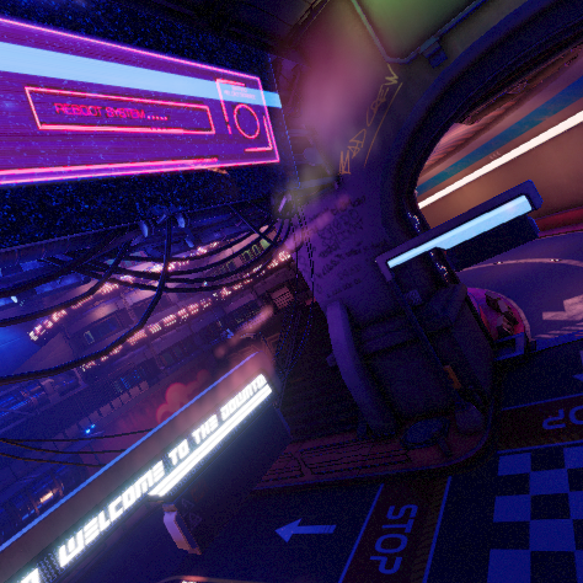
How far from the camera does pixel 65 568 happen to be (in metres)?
4.09

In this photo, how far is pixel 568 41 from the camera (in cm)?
1630

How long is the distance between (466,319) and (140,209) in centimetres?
1530

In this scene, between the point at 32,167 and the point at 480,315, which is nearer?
the point at 32,167

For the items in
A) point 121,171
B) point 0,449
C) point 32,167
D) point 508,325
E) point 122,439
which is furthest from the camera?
point 122,439

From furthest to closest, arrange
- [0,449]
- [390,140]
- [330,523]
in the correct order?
1. [0,449]
2. [390,140]
3. [330,523]

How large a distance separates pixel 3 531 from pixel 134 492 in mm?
24402

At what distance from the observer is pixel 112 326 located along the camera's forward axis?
3174cm

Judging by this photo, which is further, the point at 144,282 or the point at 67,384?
the point at 144,282

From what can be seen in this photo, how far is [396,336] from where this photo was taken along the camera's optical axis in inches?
664

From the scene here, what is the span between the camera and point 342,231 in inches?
683

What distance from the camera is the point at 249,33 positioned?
11.9m

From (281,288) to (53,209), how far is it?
30.4 m

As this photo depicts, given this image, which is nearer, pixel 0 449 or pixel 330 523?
pixel 330 523

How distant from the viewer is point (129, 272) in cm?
874

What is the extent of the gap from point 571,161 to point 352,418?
29.4m

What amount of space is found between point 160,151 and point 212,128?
2.06 m

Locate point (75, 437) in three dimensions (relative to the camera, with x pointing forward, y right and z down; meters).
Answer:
(25.38, -14.29, 9.59)

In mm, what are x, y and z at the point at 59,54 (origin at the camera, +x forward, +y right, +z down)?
(6725, -4117, -4196)

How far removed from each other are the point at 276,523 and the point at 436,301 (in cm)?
1118

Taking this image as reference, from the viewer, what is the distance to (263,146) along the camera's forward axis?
1189 cm

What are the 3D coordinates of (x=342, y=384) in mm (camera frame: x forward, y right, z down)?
(22237, 2786, 5169)

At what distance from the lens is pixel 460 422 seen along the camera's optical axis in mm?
14949
